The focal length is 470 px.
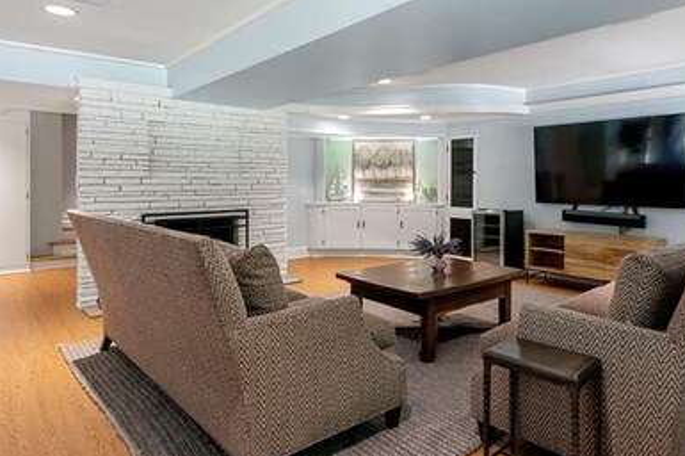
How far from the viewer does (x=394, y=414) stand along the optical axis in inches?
94.0

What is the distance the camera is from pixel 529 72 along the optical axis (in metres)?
4.83

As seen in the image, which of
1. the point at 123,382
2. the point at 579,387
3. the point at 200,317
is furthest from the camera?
the point at 123,382

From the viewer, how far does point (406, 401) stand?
2.66 metres

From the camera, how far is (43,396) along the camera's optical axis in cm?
301

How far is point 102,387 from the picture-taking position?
10.1 ft

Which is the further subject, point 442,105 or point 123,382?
point 442,105

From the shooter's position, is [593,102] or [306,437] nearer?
[306,437]

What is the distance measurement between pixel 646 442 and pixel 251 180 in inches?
191

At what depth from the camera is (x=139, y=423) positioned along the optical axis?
2610mm

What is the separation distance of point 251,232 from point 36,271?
3.17 metres

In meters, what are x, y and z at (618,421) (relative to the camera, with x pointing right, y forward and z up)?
(1.01, 1.69, -0.70)

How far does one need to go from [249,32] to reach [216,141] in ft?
7.13

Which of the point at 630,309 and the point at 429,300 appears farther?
the point at 429,300

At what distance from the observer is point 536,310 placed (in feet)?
6.41

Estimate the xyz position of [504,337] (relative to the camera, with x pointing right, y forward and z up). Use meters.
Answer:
(0.76, 2.16, -0.50)

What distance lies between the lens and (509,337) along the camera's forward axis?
2142 millimetres

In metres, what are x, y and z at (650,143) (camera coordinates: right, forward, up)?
(3.21, 4.55, 0.88)

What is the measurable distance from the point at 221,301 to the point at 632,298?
5.01 feet

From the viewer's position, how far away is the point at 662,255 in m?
1.76

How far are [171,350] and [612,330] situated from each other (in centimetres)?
192

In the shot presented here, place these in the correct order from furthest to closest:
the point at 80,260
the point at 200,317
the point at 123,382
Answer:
the point at 80,260, the point at 123,382, the point at 200,317

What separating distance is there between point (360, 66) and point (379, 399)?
2331 mm
